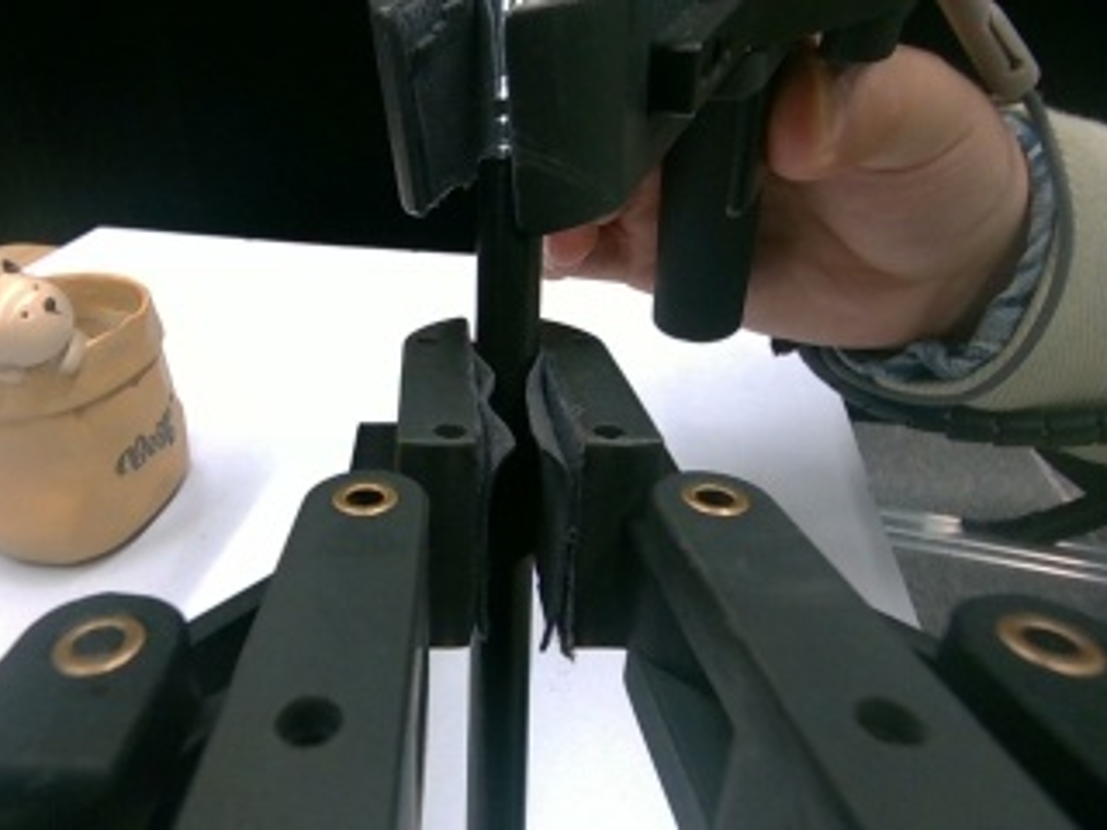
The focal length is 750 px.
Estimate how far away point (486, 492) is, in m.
0.090
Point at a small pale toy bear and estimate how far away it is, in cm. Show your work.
Position in the image: (15, 326)
Edge pixels: (8, 369), (50, 282)
Size in the image = sqrt((50 - 8)^2 + (369 - 282)^2) = 97 px
Real size: about 2.8 cm
Depth = focal length * real size / size in the image = 750 * 2.8 / 97 = 21.6 cm
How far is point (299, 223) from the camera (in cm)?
100.2
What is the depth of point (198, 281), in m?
0.486
